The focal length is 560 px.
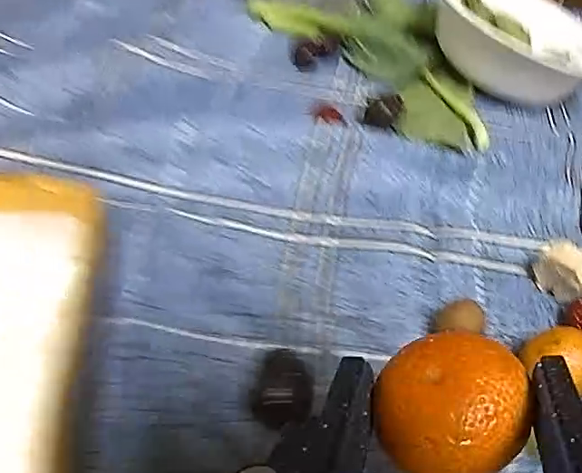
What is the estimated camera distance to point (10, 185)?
8.21 inches

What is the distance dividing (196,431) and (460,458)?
0.113 metres

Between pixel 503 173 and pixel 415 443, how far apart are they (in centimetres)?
23.2

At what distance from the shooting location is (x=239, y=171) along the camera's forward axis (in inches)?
11.14

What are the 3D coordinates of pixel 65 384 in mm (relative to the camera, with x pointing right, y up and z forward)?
(-70, -43, 155)

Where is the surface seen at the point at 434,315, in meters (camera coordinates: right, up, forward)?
(0.060, -0.034, 0.229)

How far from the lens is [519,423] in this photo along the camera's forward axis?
0.100 m

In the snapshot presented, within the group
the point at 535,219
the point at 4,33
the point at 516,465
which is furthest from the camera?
the point at 4,33

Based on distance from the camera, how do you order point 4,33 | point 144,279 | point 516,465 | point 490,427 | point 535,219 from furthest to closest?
point 4,33 → point 535,219 → point 144,279 → point 516,465 → point 490,427

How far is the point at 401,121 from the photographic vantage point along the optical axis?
1.079ft

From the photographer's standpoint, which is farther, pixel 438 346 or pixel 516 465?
pixel 516 465

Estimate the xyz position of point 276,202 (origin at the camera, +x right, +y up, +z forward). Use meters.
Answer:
(-0.007, 0.016, 0.274)

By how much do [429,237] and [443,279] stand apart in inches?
1.02

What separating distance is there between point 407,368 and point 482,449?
0.075ft

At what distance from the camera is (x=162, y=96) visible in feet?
1.084

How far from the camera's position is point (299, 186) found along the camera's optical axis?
281 mm

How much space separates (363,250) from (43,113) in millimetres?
206

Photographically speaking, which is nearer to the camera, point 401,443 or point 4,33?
point 401,443

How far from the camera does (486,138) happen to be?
323 mm

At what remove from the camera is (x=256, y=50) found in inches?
15.19

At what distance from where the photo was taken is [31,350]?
0.203m

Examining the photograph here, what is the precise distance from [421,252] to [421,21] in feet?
0.780
